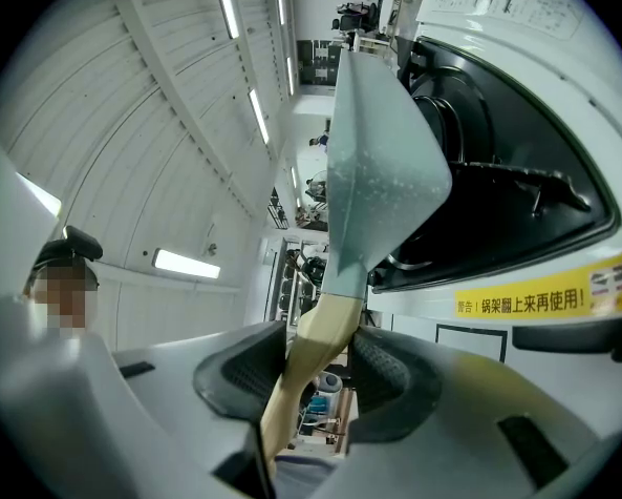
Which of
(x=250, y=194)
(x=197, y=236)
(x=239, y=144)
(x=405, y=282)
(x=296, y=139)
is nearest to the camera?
(x=405, y=282)

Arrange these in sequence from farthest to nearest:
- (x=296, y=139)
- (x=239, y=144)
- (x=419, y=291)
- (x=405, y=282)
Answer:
(x=296, y=139) > (x=239, y=144) > (x=405, y=282) > (x=419, y=291)

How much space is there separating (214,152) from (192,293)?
2259 mm

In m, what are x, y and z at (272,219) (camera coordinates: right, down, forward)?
(-1.331, -1.040, 5.295)

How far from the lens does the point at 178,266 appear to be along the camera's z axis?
1.574m

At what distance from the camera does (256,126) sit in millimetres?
3274

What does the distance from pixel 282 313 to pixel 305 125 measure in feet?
18.088

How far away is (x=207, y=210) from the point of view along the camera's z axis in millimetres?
2428

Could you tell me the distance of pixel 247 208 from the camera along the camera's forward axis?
12.286 ft

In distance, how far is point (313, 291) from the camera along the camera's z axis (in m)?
3.244

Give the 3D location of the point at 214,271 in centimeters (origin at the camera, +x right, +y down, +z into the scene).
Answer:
(-153.6, 34.9, 230.5)

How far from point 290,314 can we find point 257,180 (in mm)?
3531

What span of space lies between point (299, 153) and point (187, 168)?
4.006 m

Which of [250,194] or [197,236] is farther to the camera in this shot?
[250,194]

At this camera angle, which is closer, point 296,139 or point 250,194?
point 250,194

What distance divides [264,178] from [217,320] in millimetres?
3999

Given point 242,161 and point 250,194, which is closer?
point 242,161

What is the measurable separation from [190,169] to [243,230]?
6.843 feet

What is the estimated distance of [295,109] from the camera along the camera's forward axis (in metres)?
4.227

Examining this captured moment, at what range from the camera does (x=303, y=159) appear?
4.913 metres

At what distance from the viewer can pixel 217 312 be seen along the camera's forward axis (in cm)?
293.8

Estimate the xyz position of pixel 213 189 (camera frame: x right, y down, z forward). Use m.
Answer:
(-1.738, -1.057, 2.484)

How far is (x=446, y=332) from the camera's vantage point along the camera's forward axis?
14.4cm
